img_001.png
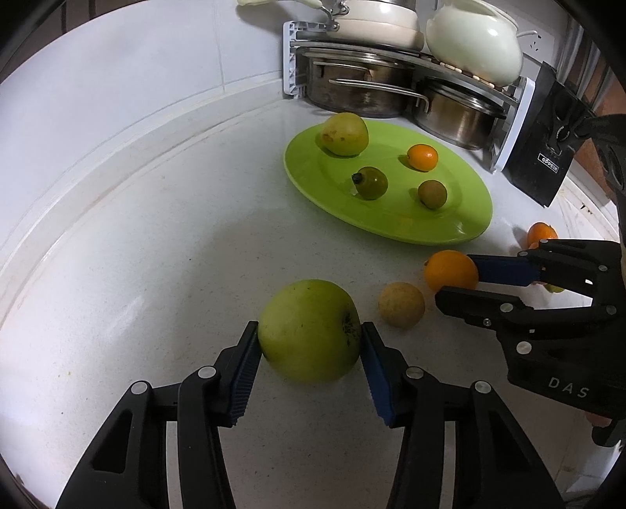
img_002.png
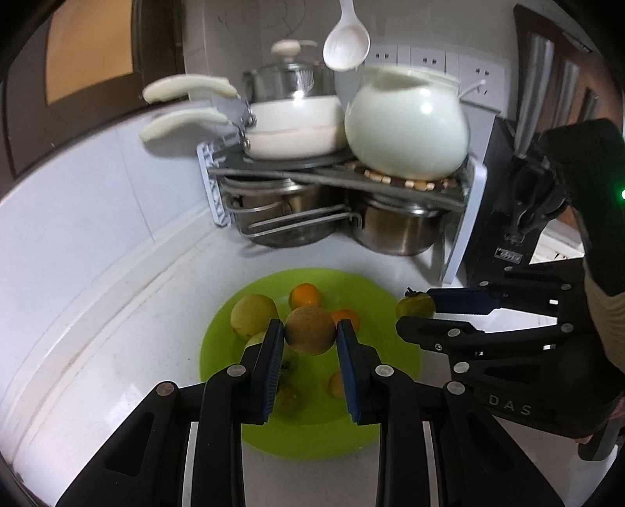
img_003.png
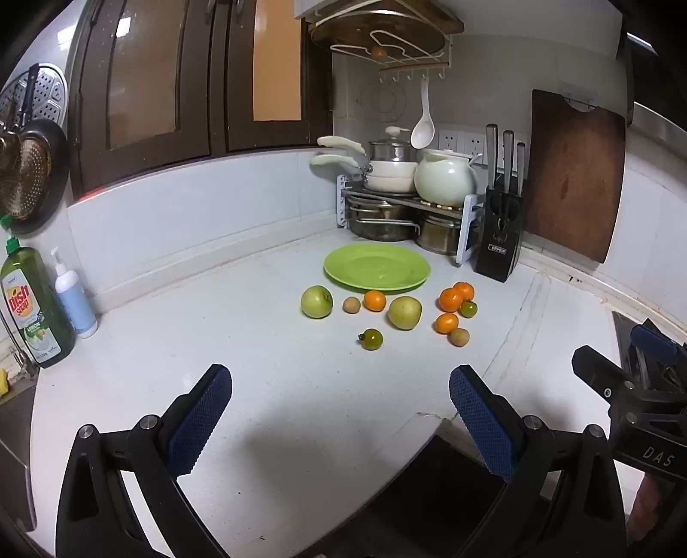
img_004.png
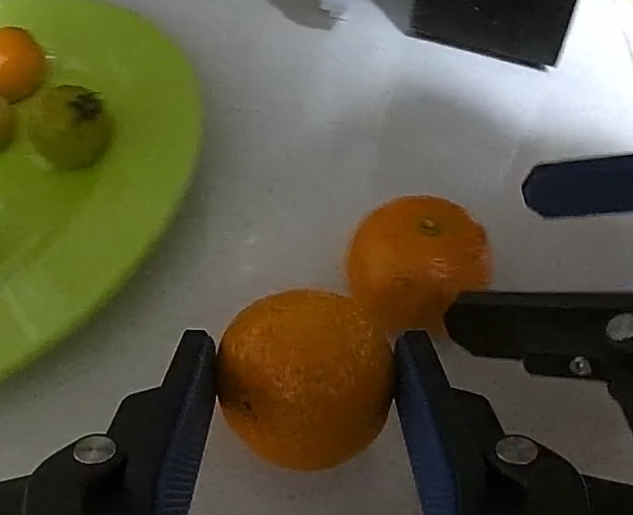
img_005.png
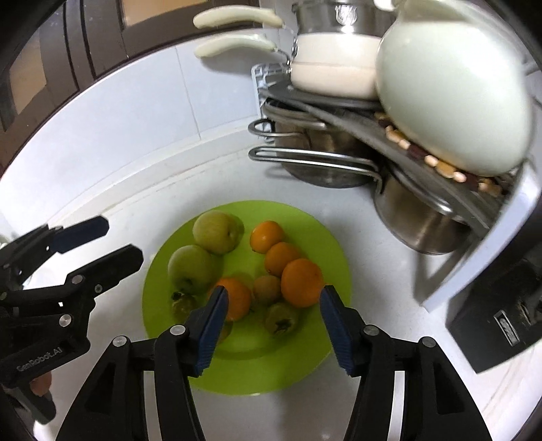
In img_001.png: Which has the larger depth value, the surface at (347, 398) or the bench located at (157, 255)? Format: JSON {"answer": "bench located at (157, 255)"}
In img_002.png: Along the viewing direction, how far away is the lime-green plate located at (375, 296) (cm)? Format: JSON {"answer_cm": 26.7}
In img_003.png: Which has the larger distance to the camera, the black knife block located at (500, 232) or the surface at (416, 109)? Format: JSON {"answer": "surface at (416, 109)"}
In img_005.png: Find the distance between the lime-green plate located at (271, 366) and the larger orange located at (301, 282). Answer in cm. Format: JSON {"answer_cm": 7.7}
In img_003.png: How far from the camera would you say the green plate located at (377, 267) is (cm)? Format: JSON {"answer_cm": 55.8}
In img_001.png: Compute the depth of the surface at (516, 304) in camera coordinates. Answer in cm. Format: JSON {"answer_cm": 8.2}
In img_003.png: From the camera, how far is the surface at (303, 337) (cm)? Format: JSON {"answer_cm": 37.3}
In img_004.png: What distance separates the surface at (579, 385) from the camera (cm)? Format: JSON {"answer_cm": 16.2}
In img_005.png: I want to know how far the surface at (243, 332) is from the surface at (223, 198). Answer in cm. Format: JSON {"answer_cm": 20.1}
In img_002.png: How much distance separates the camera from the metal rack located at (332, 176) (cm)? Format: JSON {"answer_cm": 26.9}
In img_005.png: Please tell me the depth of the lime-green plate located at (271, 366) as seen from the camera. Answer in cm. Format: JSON {"answer_cm": 14.7}
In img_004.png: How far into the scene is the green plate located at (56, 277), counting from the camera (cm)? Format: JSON {"answer_cm": 15.2}
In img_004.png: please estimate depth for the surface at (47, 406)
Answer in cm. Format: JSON {"answer_cm": 14.3}
